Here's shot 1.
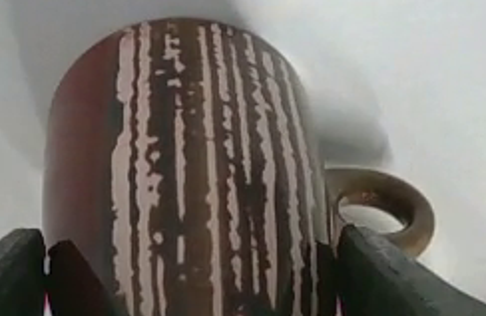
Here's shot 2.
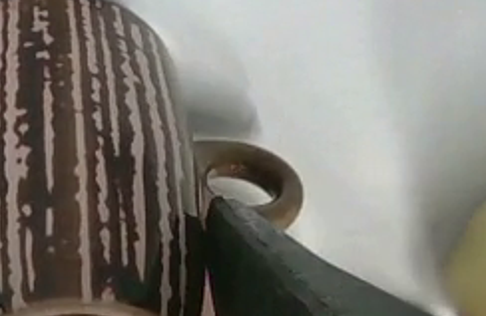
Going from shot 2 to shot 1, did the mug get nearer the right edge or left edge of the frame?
right edge
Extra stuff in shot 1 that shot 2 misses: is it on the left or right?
left
